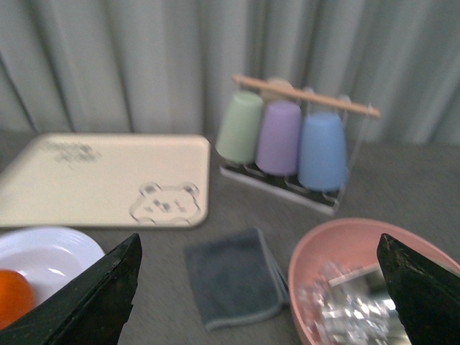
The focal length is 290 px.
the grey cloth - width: 121 millimetres
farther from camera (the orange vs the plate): the plate
